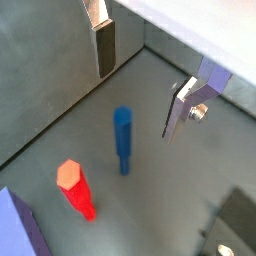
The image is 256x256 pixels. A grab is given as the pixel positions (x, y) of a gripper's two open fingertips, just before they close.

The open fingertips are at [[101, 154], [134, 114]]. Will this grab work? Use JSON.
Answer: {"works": true}

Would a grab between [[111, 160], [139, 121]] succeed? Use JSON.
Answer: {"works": true}

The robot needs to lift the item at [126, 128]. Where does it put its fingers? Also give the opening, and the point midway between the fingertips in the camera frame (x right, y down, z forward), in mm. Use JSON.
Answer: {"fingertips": [[106, 137], [139, 135]], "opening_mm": 42, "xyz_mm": [-2, 7, 196]}

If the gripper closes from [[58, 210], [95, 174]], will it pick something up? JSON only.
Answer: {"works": true}

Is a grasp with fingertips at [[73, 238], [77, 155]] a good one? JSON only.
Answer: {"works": true}

